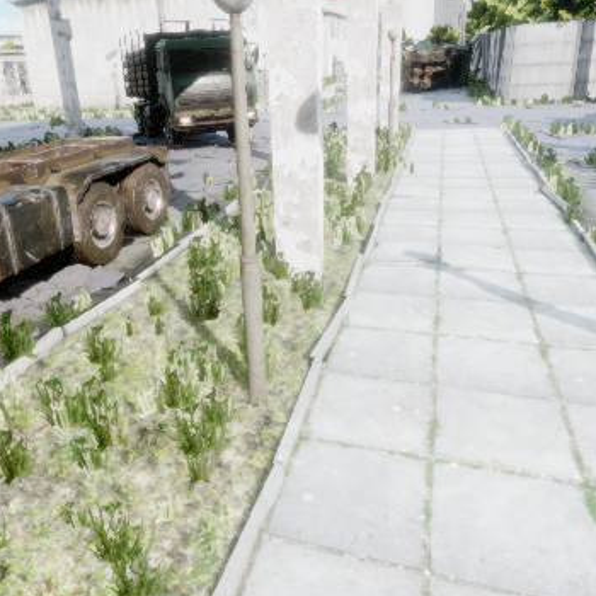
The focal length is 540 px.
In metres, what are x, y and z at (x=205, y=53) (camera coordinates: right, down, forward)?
(-3.52, -9.15, 19.45)

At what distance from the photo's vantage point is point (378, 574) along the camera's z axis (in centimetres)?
335

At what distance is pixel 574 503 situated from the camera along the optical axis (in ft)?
12.7

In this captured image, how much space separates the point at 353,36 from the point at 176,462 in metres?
10.3

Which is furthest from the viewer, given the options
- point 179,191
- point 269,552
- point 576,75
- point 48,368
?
point 576,75

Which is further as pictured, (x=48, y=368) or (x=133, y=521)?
(x=48, y=368)

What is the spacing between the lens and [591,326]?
6072 millimetres

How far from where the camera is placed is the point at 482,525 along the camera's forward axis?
370cm

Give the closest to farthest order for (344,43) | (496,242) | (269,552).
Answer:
(269,552), (496,242), (344,43)

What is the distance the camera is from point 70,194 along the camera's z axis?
7.28m

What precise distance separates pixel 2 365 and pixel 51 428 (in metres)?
1.44

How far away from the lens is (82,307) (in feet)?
22.1

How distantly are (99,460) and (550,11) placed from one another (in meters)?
34.9

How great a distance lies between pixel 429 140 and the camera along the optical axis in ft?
60.8

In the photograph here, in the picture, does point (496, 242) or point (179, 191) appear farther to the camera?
point (179, 191)

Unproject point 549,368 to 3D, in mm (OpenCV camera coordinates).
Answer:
(2281, 628, 5386)

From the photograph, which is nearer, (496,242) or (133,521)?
(133,521)

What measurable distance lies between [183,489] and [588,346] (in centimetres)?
415

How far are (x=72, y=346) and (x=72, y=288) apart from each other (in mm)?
1789

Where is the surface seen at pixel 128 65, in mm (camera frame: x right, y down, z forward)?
(-7230, -9865, 21768)

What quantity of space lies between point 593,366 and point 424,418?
1853 millimetres

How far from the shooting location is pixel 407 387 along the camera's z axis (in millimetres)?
5107

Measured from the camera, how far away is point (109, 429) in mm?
4325
